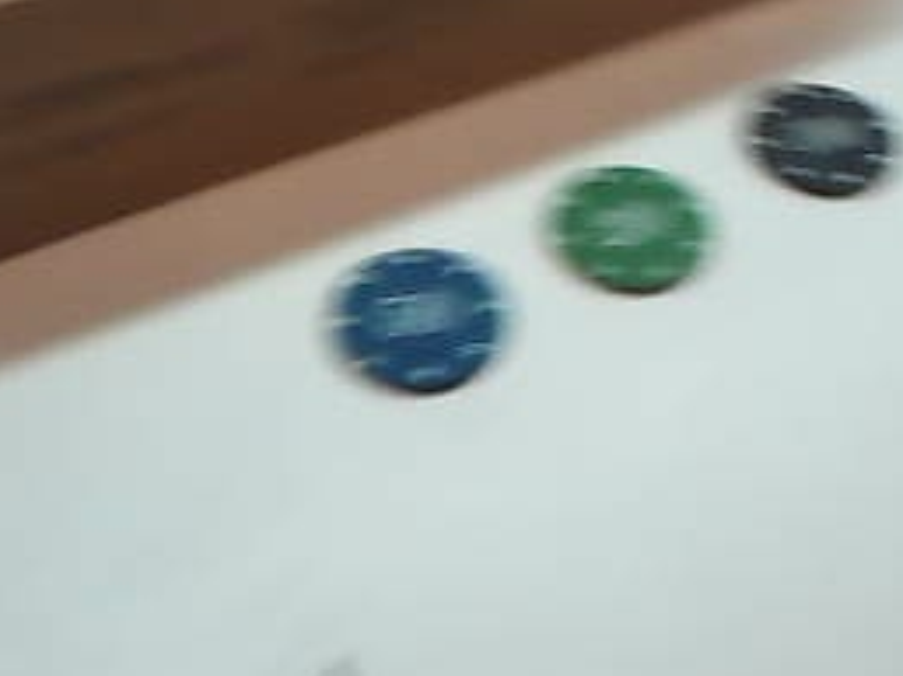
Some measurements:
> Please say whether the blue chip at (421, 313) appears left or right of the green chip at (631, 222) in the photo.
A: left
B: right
A
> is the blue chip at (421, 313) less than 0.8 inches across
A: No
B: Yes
A
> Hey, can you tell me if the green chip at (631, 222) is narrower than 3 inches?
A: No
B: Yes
B
